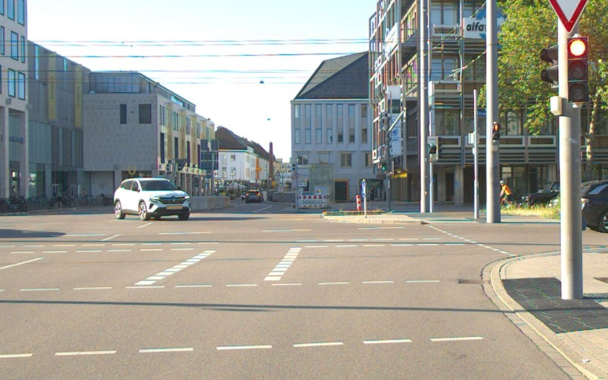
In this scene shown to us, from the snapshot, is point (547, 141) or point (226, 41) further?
point (547, 141)

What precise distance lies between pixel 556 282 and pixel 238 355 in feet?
21.8

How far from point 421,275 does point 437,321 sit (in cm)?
439

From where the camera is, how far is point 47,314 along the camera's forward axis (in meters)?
10.2

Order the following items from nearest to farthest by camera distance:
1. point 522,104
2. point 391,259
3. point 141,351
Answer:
point 141,351, point 391,259, point 522,104

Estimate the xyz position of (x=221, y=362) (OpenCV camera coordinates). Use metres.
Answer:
(-0.70, 1.41, 7.50)

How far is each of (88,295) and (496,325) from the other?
18.6ft

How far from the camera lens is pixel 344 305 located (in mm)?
10826

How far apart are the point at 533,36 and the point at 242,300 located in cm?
4891

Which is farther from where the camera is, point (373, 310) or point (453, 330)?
point (373, 310)

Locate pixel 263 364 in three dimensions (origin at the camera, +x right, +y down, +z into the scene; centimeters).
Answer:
(-34, 141, 739)

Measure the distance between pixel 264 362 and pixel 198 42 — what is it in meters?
27.7

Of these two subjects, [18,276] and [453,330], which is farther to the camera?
[18,276]

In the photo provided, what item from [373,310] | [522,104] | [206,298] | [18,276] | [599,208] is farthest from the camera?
[522,104]

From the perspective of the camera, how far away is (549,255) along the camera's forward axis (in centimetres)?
1750

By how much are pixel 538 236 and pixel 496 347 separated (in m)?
16.0

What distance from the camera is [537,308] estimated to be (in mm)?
10308

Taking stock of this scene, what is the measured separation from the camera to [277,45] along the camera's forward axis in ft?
113

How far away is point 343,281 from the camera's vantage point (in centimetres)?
1320

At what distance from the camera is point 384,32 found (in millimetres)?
76548

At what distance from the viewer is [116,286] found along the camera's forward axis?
12853 mm

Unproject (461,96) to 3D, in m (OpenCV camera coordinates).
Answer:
(11.96, -6.80, 64.98)

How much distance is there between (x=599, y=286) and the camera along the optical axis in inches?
478
